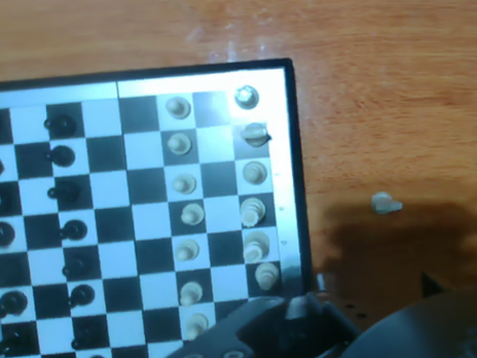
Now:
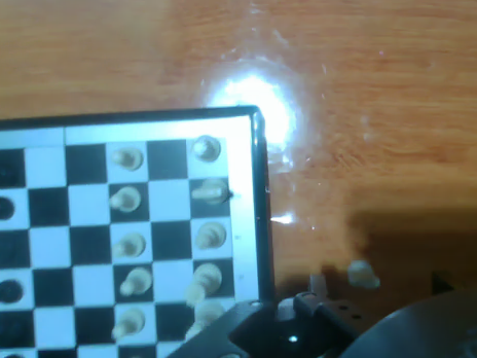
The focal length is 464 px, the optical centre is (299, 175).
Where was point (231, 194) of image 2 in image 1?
[270, 138]
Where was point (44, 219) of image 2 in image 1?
[103, 165]
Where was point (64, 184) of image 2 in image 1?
[120, 133]
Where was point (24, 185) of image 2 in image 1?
[82, 135]
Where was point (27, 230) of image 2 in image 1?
[88, 175]
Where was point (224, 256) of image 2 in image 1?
[266, 191]
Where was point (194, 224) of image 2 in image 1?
[238, 164]
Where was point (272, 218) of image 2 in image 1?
[303, 158]
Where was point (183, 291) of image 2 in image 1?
[232, 224]
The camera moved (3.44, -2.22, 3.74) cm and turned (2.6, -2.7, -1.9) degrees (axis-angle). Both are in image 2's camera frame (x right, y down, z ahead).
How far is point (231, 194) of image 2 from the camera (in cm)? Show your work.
Match in image 1: (270, 138)
Lens distortion: small
Without the rotation = (270, 138) rotated by (-2.6, 2.7, 1.9) degrees = (293, 159)
Disparity in x = 293 - 231 = 62 px
Pixels from centre = 293 - 299 = -6 px
Depth = (focal length * move right - pixels from centre * move ahead) / disparity = (464 * 3.44 - (-6) * 3.74) / 62 = (1596.16 - (-22.44)) / 62 = 1618.6 / 62 = 26.1 cm
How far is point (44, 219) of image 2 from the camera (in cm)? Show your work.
Match in image 1: (103, 165)
Lens distortion: small
Without the rotation = (103, 165) rotated by (-2.6, 2.7, 1.9) degrees = (128, 180)
Disparity in x = 128 - 44 = 84 px
Pixels from centre = 128 - 299 = -171 px
Depth = (focal length * move right - pixels from centre * move ahead) / disparity = (464 * 3.44 - (-171) * 3.74) / 84 = (1596.16 - (-639.54)) / 84 = 2235.7 / 84 = 26.6 cm
